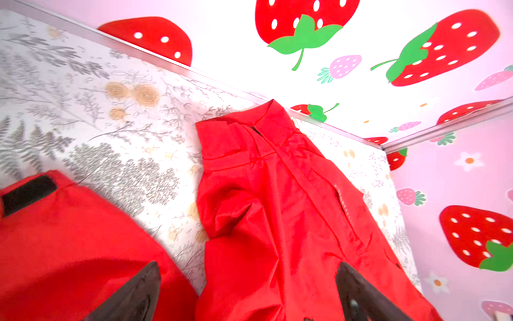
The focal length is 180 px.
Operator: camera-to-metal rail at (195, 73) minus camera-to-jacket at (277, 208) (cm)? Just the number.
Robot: 6.1
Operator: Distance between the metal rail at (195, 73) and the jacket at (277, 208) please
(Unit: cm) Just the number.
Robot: 29.1
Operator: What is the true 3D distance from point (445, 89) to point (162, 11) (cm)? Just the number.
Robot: 68.6
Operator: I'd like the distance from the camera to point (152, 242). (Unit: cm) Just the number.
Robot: 23.9
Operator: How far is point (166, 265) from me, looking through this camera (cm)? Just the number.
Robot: 24.2
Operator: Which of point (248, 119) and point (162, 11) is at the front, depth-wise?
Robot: point (162, 11)
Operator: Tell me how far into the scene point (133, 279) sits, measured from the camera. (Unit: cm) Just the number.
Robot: 7.8
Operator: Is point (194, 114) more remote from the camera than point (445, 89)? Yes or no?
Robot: No
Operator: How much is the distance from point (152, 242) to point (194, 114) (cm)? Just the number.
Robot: 20.9
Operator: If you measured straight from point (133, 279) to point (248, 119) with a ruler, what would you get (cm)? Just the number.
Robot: 34.1
